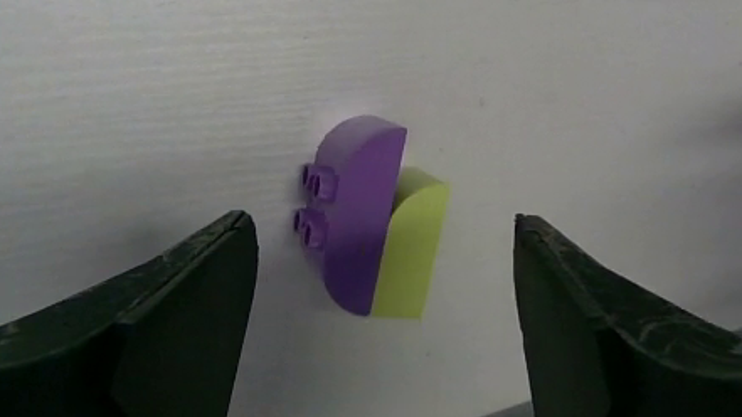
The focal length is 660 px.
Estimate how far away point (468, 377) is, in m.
0.275
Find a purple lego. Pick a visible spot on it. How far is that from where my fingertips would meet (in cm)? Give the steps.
Where the fingertips would meet: pixel (382, 228), depth ≈ 14.9 cm
Purple lego: pixel (349, 182), depth ≈ 20.6 cm
Ahead = object depth - fingertip depth = 20.6 - 14.9 = 5.7 cm
Right of the fingertips ≈ -1.2 cm
Down from the fingertips ≈ -0.8 cm
Total distance = √(ahead² + right² + down²) = √(5.7² + (-1.2)² + (-0.8)²) = 5.9 cm
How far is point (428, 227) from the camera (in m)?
0.219
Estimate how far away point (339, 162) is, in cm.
21.1
